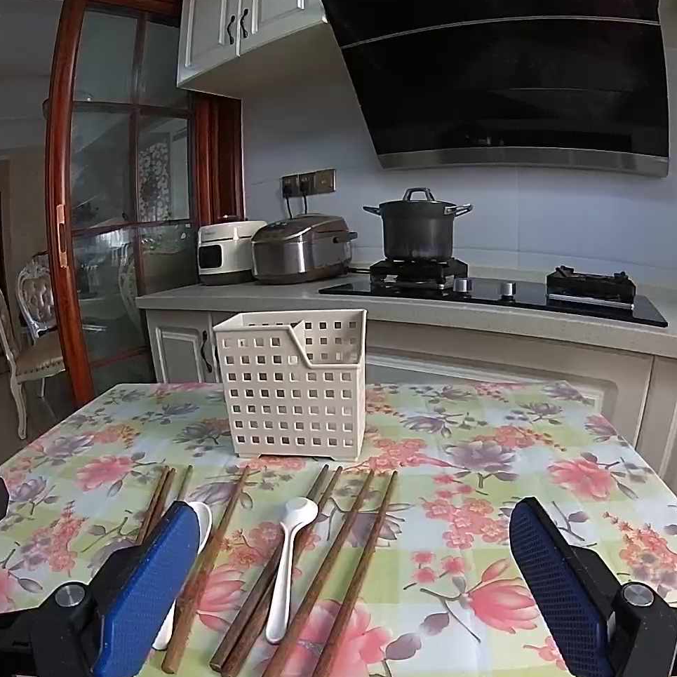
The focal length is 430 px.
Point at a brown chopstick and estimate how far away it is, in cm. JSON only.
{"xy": [323, 668], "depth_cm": 21.8}
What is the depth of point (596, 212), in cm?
106.9
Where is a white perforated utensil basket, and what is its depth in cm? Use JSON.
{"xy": [291, 370], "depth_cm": 42.7}
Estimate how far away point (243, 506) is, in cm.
38.5
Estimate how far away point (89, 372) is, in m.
1.366
